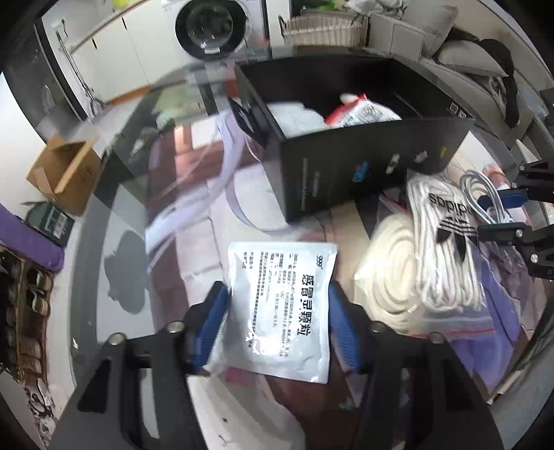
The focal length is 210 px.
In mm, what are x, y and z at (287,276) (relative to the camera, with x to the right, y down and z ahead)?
(7, 27, 125)

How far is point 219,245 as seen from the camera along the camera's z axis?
14.6cm

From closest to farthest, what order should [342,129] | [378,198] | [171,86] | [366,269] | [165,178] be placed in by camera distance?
1. [342,129]
2. [366,269]
3. [378,198]
4. [165,178]
5. [171,86]

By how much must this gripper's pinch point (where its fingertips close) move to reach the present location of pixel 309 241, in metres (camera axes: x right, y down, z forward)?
(0.022, -0.027, 0.011)

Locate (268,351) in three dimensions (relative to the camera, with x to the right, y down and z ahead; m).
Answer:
(-0.004, 0.071, 0.111)

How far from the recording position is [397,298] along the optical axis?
10.1 centimetres

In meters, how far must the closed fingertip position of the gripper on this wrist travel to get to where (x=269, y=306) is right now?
0.01

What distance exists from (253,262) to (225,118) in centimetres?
17.6

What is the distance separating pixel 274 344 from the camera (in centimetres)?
11.1

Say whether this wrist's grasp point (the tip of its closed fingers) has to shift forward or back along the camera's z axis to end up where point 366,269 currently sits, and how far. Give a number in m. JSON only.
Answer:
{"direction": "back", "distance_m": 0.022}

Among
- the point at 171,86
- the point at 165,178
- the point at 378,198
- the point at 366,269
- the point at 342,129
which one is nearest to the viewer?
the point at 342,129

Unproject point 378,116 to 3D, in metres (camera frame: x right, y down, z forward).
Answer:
(0.081, -0.090, 0.136)

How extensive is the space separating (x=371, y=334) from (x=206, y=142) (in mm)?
212

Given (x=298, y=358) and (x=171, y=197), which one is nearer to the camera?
(x=298, y=358)

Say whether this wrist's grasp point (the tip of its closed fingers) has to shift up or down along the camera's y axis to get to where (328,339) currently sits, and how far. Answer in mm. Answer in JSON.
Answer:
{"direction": "down", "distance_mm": 28}

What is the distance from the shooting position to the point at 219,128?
20.7 centimetres

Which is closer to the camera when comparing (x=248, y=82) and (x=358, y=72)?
(x=248, y=82)

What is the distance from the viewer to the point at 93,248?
158 millimetres

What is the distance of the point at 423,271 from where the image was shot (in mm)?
96

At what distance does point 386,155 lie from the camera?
115mm

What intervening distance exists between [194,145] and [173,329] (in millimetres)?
185

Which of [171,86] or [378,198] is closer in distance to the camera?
[378,198]

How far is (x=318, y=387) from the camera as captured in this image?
0.10 metres

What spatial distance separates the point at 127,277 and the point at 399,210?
221 millimetres

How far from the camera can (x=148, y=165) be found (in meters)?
0.20

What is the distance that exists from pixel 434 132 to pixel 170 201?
8.42 inches

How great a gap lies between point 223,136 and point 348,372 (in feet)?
0.75
